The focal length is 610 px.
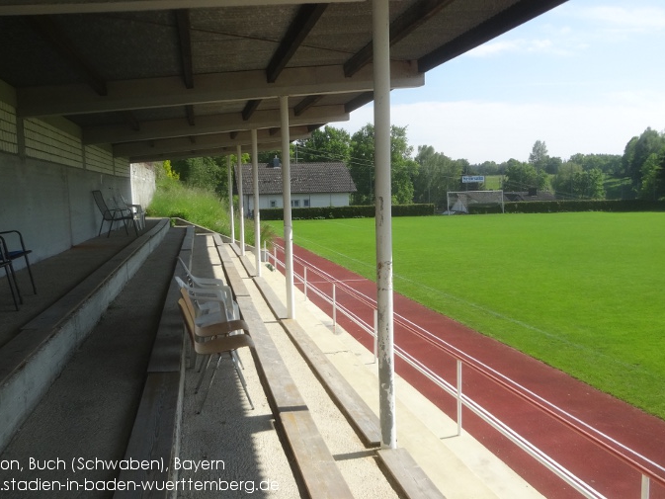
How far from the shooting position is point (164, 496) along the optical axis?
2.36 meters

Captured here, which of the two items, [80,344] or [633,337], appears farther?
[633,337]

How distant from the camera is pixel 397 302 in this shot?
13559mm

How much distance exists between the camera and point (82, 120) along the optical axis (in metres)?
10.3

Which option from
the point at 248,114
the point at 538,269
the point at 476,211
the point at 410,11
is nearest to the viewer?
the point at 410,11

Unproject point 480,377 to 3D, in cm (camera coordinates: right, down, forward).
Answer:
(189, 164, 774)

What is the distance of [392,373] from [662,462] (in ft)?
11.8

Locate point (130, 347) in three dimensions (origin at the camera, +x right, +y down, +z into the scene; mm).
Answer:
(-1451, 705, 4460)

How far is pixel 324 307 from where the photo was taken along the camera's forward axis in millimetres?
12599

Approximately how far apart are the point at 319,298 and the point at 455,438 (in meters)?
8.41

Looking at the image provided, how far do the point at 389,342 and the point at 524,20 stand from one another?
254 centimetres

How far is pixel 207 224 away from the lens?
22.8 metres

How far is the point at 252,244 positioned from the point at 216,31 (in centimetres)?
1593

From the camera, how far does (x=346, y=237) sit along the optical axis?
31.8m

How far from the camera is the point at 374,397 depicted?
625 centimetres

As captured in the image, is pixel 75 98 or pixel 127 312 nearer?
pixel 127 312

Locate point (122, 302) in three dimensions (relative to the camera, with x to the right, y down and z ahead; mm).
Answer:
(-2073, 527, 6108)

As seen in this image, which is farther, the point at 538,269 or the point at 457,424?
the point at 538,269

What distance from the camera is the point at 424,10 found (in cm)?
432

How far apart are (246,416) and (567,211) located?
60.7 metres

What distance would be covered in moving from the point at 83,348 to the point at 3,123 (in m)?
3.58

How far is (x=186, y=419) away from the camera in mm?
3884

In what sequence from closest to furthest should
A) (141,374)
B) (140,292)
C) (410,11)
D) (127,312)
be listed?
(141,374)
(410,11)
(127,312)
(140,292)
